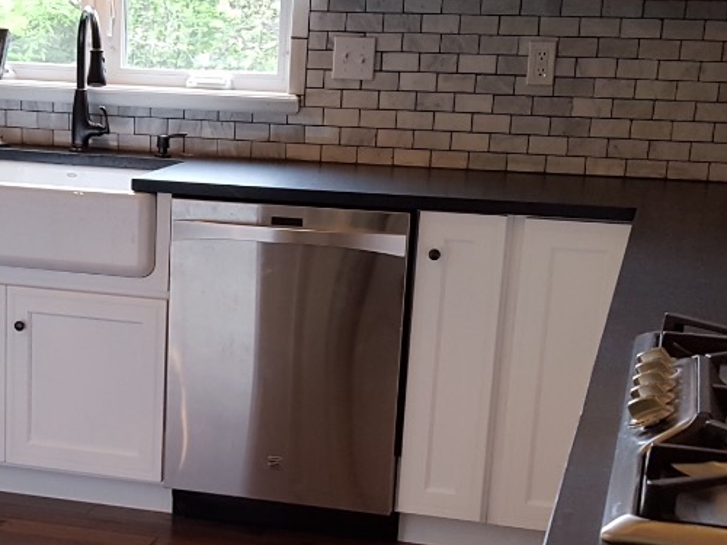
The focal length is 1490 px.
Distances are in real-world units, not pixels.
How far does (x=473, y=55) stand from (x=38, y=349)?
1.39 m

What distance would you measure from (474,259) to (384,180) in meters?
0.35

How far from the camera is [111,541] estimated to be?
366cm

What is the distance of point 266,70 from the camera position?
426cm

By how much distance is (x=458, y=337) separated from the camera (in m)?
3.64

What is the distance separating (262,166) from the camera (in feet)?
13.2

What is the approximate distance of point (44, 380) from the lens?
3.82m

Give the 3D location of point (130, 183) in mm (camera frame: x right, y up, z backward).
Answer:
(-610, 234, -3890)

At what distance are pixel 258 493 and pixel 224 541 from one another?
0.15 m

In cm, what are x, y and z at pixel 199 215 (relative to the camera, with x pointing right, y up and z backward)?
(-40, 14, -366)

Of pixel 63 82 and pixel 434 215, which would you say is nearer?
pixel 434 215

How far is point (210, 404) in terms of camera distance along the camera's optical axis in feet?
12.3

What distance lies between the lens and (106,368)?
378 cm

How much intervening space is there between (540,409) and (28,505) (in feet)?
4.46

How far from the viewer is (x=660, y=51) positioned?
402 centimetres

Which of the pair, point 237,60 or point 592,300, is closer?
point 592,300

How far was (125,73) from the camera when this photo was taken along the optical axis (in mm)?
4320

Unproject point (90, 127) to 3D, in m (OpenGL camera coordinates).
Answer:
(-0.77, 0.41, -4.19)

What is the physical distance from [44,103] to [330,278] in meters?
1.20

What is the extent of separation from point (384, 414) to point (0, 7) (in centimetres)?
173
